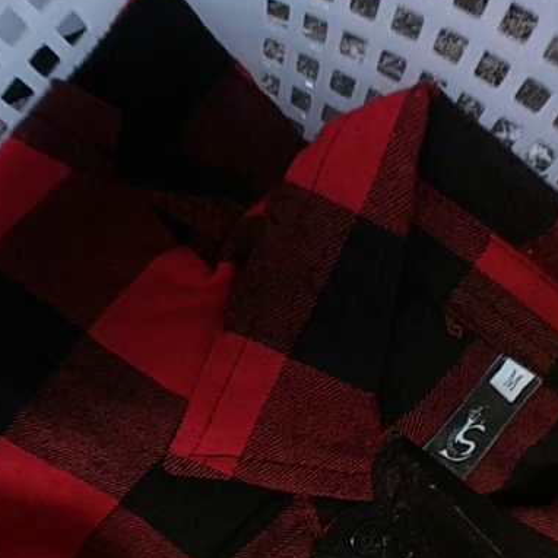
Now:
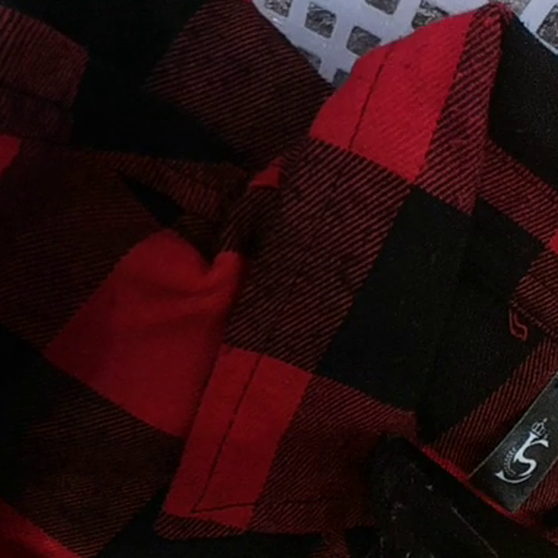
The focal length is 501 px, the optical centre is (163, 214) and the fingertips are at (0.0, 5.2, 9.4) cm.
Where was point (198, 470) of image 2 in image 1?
[197, 423]
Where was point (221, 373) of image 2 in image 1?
[217, 351]
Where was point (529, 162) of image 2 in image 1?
[459, 201]
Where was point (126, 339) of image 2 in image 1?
[150, 323]
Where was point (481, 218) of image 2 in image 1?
[421, 243]
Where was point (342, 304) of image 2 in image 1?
[308, 304]
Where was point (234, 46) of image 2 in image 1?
[239, 115]
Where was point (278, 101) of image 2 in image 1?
[271, 155]
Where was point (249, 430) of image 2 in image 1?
[237, 397]
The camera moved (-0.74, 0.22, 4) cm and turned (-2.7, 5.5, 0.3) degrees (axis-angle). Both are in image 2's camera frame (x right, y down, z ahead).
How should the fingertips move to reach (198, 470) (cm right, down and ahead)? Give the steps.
In image 1: (197, 423)
Lens distortion: too large to triangulate
Depth by eye ≈ 8.4 cm
Right of the camera ≈ 0.6 cm
Down from the camera ≈ 4.7 cm
From the fingertips = (right, down, depth) - fingertips = (0.6, 4.7, 8.4) - (0.0, 5.2, 9.4) = (0.6, -0.5, -1.0) cm
Would the fingertips close on that exact spot? yes
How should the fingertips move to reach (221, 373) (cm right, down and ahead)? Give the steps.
In image 1: (217, 351)
Lens distortion: small
Without the rotation = (217, 351) rotated by (2.7, -5.5, -0.3) degrees = (169, 325)
Shift in x = 169 - 221 = -52 px
Pixels from centre = 169 - 163 = 6 px
Depth = (focal length · move right - pixels from centre · move ahead) / shift = (501 · (-0.74) - 6 · 4) / (-52) = (-370.74 - 24) / (-52) = -394.74 / (-52) = 7.6 cm
Right of the camera = (x - centre x) · depth / focal length = (221 - 163) · 7.6 / 501 = 0.9 cm
Down from the camera = (y - centre y) · depth / focal length = (373 - 214) · 7.6 / 501 = 2.4 cm
From the fingertips = (right, down, depth) - fingertips = (0.9, 2.4, 7.6) - (0.0, 5.2, 9.4) = (0.9, -2.8, -1.8) cm
Would the fingertips close on that exact spot? no
